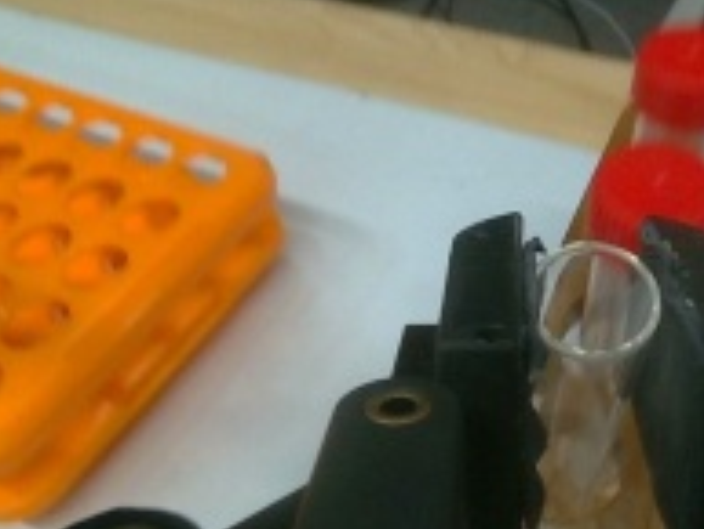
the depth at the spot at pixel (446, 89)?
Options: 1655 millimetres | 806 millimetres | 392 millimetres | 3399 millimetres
392 millimetres

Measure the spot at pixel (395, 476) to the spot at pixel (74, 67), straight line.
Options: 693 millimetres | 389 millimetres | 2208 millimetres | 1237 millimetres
389 millimetres

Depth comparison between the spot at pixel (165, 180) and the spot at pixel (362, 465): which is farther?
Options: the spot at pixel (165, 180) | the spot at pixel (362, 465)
the spot at pixel (165, 180)

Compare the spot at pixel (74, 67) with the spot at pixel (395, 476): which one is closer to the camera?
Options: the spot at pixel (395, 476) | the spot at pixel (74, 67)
the spot at pixel (395, 476)

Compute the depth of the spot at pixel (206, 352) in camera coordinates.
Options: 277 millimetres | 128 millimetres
277 millimetres

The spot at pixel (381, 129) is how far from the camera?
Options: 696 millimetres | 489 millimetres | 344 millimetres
344 millimetres

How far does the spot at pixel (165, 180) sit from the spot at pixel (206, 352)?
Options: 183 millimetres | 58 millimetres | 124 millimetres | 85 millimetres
58 millimetres

